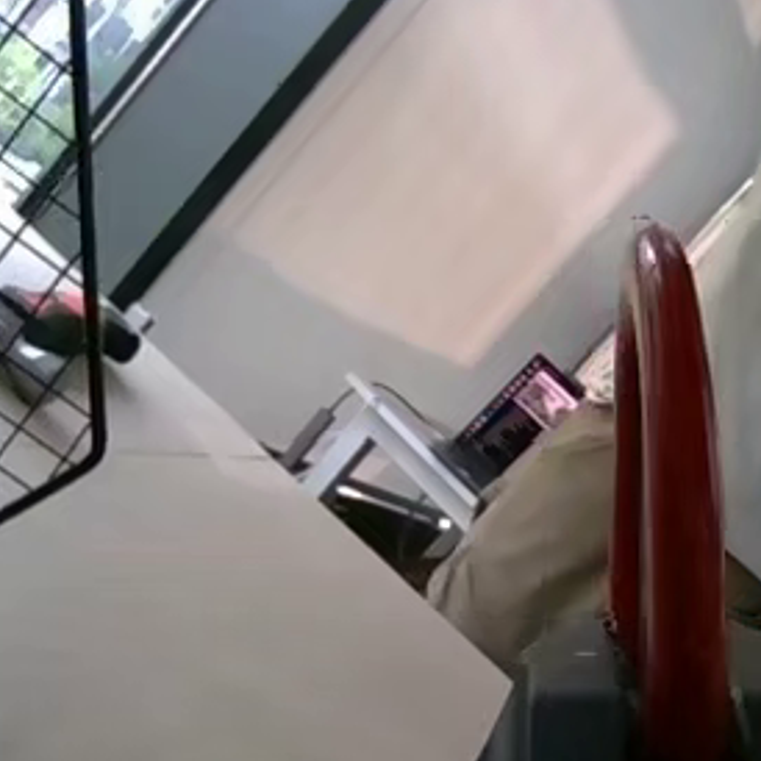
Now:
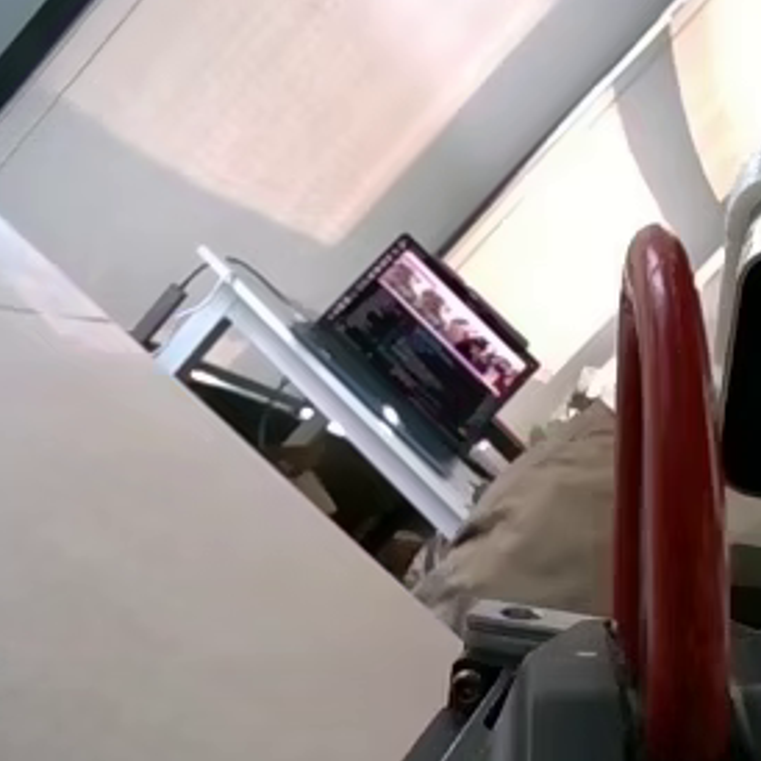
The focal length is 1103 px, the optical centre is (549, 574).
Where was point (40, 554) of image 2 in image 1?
[209, 688]
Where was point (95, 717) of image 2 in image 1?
out of view
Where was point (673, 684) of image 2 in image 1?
on the gripper
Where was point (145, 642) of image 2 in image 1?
out of view
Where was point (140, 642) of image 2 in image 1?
out of view
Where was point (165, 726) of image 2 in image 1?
out of view
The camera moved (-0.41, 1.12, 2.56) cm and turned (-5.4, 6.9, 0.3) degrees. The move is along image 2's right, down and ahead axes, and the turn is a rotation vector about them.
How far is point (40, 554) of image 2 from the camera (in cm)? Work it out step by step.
Same point in image 1: (209, 688)
Lens distortion: small
With the camera's turn undone = (209, 688) rotated by (5.4, -6.9, -0.3) degrees = (60, 589)
Disparity in y = 589 − 554 = 35 px
Pixels from centre = 589 − 574 = 15 px
Depth = (focal length × move down − pixels from centre × move ahead) ÷ disparity = (1103 × 1.12 − 15 × 2.56) ÷ 35 = (1235.36 − 38.4) ÷ 35 = 1196.96 ÷ 35 = 34.2 cm
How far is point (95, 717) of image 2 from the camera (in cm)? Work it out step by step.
Same point in image 1: out of view, so can't triangulate
Depth by eye ≈ 29.2 cm
